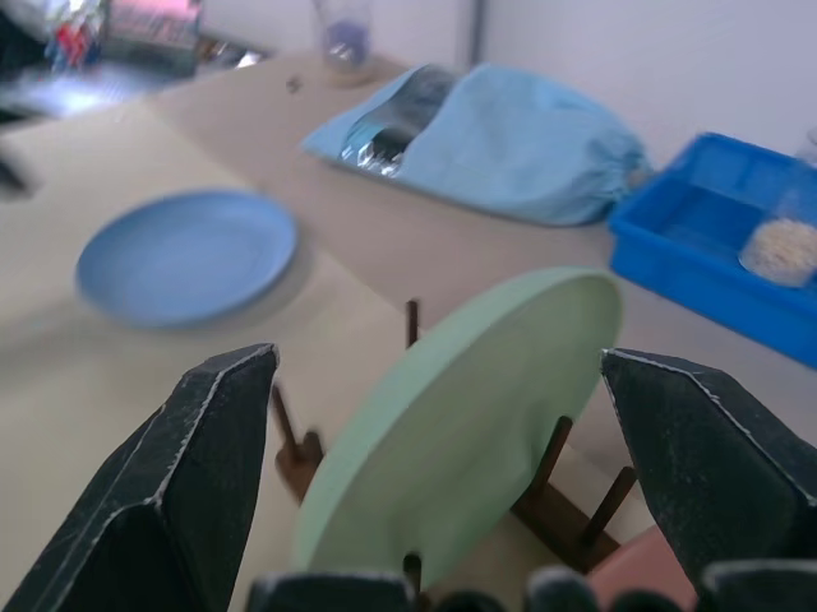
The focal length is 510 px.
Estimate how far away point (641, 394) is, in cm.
8.9
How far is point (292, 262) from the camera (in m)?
0.467
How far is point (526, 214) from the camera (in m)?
0.495
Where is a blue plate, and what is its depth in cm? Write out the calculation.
Location: (187, 255)
Edges: (80, 290), (296, 224)
Size in the image = √((296 − 80)² + (290 − 224)²) = 226 px
Actual size ≈ 18.8 cm
Distance = focal length × actual size / size in the image = 510 × 18.8 / 226 = 42.4 cm
